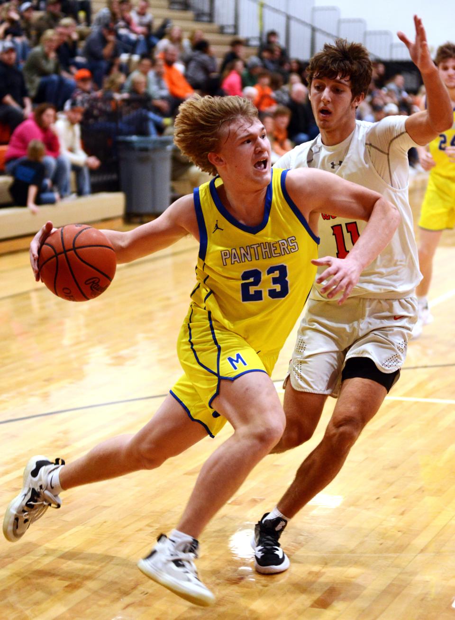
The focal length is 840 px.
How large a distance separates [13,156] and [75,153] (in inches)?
47.3

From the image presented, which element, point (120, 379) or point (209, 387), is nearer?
point (209, 387)

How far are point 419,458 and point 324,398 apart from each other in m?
1.12

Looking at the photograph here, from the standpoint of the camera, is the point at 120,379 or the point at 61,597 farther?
the point at 120,379

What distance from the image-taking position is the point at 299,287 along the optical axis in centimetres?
303

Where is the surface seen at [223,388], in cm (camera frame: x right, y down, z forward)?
(-1, 27, 284)

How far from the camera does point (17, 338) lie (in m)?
6.64

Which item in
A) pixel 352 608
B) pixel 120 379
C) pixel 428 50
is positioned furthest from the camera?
pixel 120 379

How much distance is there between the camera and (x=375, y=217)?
9.49ft

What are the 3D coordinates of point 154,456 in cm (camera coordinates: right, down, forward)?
(-27, 53, 303)

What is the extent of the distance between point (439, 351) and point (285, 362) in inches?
45.9

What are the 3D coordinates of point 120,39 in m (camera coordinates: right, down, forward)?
(-1.92, -4.87, 15.05)

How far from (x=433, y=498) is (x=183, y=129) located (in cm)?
194

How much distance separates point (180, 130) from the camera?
3.01m

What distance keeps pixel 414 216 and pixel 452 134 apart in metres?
6.59

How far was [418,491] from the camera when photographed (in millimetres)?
3766

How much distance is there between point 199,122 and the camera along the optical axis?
2.95m

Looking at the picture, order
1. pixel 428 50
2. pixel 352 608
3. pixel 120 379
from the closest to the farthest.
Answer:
pixel 352 608, pixel 428 50, pixel 120 379

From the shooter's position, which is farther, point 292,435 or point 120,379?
point 120,379

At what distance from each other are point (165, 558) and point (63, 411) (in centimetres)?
251

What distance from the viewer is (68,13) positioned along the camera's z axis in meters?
15.1

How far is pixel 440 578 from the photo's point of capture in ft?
9.75

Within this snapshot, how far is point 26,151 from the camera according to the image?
1048cm
